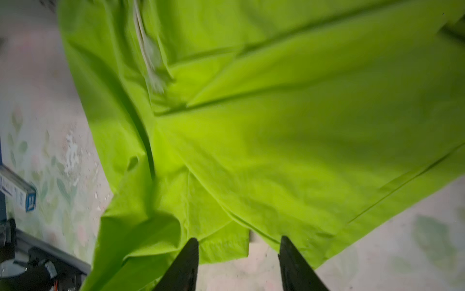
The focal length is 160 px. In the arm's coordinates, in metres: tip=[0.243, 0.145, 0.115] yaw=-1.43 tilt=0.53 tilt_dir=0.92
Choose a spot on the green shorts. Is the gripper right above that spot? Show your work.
Green shorts: pixel (276, 126)
Going straight down, the gripper lands at: (266, 192)
Offset right in the picture ≈ 0.009 m
Offset up in the picture ≈ 0.066 m
Picture right, in the arm's axes = (cos(yaw), sin(yaw)) = (cos(-1.43), sin(-1.43)) = (0.140, -0.990)
Picture up, in the arm's axes = (-sin(yaw), cos(yaw)) = (0.990, 0.140)
Move = offset right × picture right + offset up × picture up = 0.009 × (0.140, -0.990) + 0.066 × (0.990, 0.140) = (0.067, 0.000) m
Goal = tip + move = (0.243, 0.145) + (0.067, 0.000) = (0.310, 0.145) m
Length of the move = √(0.067² + 0.000²) = 0.067 m
Lined up (within 0.02 m)? 0.067 ≥ 0.02, so no
